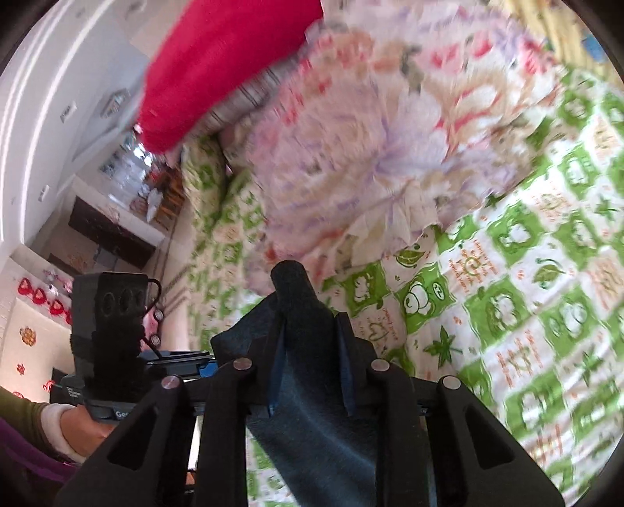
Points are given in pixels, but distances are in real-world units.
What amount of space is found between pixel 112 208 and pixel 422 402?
4650 millimetres

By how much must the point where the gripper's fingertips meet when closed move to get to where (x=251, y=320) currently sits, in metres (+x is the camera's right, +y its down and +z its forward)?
(-0.038, 0.003, 0.015)

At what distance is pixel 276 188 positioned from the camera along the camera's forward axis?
0.24m

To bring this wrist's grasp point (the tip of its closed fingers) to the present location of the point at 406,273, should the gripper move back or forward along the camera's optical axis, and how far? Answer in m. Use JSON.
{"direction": "forward", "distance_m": 0.049}

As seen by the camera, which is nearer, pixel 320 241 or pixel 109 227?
pixel 320 241

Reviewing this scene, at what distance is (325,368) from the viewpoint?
0.11 m

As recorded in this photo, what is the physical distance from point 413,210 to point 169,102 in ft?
1.01

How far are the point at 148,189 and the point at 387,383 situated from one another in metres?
4.85

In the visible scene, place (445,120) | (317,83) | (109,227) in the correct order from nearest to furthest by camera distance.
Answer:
(445,120), (317,83), (109,227)

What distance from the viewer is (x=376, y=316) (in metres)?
0.18

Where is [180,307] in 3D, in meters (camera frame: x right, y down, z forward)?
(-1.397, 0.541, 2.286)

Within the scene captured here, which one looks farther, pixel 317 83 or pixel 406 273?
pixel 317 83

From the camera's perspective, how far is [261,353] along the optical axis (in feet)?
0.29

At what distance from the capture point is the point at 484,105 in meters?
0.13

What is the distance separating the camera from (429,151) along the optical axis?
6.86 inches

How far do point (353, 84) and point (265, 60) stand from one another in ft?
0.41

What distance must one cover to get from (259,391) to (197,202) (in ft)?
1.30

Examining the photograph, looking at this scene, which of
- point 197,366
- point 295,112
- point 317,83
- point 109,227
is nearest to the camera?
point 197,366

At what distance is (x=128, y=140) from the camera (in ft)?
10.30

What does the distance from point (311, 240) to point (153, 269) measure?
422.7 centimetres

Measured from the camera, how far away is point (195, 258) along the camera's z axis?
0.45 meters

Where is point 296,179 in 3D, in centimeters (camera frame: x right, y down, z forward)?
(-1.3, -7.4, 22.2)

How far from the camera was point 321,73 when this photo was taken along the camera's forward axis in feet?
0.64

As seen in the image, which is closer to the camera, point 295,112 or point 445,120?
point 445,120

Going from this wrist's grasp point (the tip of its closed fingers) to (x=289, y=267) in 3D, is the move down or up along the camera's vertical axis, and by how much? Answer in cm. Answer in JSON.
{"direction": "up", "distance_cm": 3.1}

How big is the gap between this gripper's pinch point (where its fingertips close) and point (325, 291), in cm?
9.8

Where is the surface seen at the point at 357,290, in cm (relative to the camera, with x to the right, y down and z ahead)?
(4.1, 2.9, 20.8)
